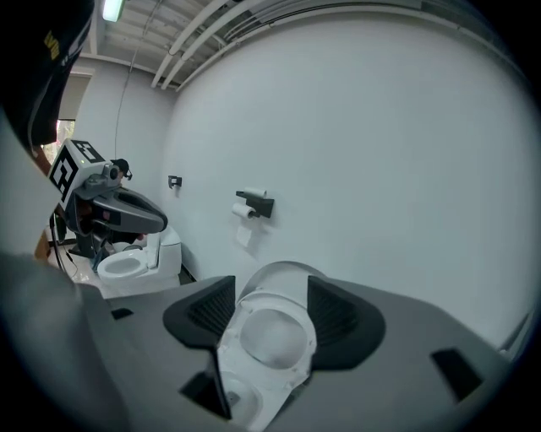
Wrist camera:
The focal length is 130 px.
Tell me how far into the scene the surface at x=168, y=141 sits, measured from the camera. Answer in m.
I'd estimate 1.499 m.
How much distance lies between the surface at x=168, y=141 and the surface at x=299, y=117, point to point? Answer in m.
approx 2.087 m
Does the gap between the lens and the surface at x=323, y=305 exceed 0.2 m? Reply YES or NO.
NO
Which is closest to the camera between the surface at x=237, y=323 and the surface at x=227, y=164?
The closer one is the surface at x=237, y=323.
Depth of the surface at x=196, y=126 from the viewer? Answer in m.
Roughly 0.989 m from the viewpoint.
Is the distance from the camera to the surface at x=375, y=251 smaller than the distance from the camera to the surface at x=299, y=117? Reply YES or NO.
YES
